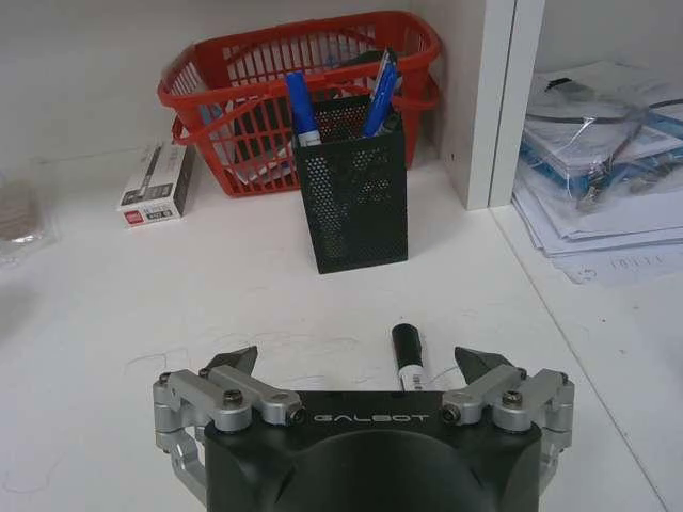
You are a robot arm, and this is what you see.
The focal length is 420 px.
lens-to-red basket @ (x=231, y=96) distance (inches) = 13.2
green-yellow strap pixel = not in frame
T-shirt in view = no
